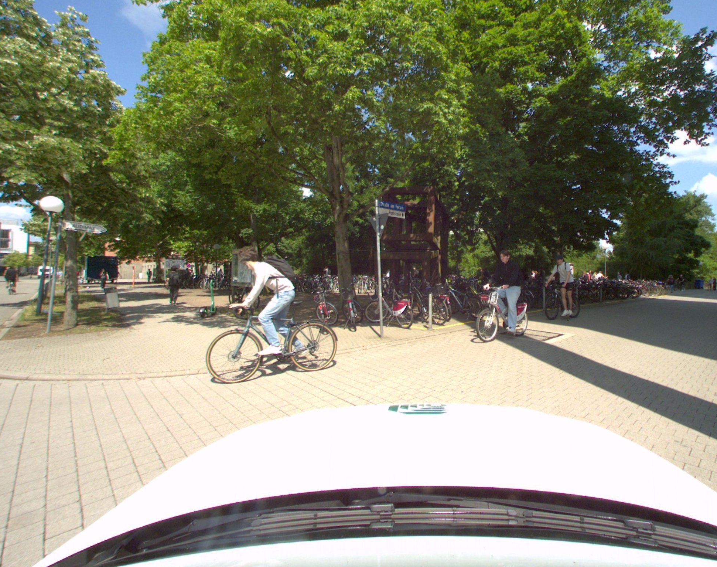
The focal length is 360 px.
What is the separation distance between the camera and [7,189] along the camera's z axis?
748 inches

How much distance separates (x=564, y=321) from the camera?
30.9ft

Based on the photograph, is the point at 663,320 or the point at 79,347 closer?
the point at 79,347

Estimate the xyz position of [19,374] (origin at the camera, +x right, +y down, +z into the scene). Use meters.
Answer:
(-4.77, 1.26, 6.05)

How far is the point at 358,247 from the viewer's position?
4200cm

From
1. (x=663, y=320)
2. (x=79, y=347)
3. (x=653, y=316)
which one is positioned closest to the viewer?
(x=79, y=347)

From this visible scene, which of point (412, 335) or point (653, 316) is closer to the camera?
point (412, 335)

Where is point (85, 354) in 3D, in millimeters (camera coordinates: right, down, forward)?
(-4642, 1196, 7137)

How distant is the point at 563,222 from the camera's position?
1244 cm

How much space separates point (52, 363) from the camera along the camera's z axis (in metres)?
6.47

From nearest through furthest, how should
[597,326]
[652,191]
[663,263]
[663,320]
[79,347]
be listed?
1. [79,347]
2. [597,326]
3. [663,320]
4. [652,191]
5. [663,263]

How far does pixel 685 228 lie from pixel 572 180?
48.0 metres

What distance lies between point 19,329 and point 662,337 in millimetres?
14864

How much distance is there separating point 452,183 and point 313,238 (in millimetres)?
32101

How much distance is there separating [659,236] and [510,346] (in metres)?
44.8

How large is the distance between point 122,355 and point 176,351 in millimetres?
808

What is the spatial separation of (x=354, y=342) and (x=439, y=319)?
116 inches

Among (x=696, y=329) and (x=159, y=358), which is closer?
(x=159, y=358)

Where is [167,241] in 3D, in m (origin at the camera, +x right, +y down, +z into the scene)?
(-22.49, -5.07, 47.34)

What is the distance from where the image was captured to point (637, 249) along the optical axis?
36914 mm

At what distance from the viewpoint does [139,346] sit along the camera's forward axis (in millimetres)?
7709

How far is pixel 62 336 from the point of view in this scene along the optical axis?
893cm

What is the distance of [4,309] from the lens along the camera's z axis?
1630cm
